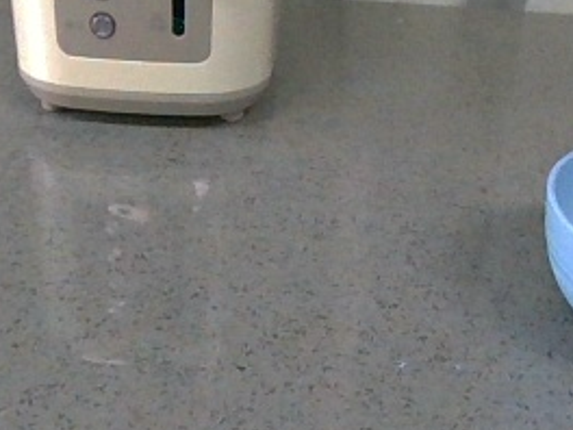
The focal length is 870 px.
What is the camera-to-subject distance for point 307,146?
1.665 ft

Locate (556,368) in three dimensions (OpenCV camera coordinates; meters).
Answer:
(0.106, 0.060, 0.340)

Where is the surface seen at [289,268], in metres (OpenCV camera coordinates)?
(0.001, 0.025, 0.394)

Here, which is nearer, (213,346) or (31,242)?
(213,346)

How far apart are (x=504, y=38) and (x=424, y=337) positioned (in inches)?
16.65

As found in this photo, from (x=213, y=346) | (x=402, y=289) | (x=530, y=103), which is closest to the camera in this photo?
(x=213, y=346)

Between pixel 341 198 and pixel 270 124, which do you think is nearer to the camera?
pixel 341 198

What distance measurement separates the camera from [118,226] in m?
0.416

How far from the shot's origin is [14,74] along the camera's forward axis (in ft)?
1.891

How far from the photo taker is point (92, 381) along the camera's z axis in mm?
317

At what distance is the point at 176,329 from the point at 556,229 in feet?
0.504

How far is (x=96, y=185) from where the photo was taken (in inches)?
17.82

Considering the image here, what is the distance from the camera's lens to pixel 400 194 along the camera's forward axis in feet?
1.516

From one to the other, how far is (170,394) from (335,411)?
0.199 feet

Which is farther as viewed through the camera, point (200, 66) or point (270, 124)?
point (270, 124)

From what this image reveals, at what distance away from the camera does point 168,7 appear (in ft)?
1.525

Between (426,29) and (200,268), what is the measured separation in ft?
1.329

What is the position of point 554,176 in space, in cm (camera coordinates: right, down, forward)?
(10.8, -1.5, 35.7)

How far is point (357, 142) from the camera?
20.38 inches

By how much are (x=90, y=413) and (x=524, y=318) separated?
18.6cm

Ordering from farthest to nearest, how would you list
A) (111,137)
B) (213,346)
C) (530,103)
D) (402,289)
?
(530,103) > (111,137) > (402,289) > (213,346)

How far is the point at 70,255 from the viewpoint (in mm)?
392

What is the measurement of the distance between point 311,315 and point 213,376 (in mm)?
57
